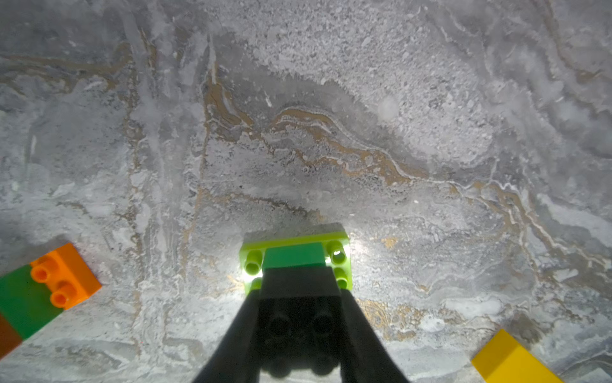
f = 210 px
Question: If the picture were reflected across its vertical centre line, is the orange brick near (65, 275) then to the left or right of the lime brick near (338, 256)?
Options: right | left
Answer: right

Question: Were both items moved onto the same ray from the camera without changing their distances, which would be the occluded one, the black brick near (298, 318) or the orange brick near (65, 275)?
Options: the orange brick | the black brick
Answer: the orange brick

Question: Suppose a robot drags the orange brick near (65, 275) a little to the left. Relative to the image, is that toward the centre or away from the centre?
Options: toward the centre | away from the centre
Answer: away from the centre

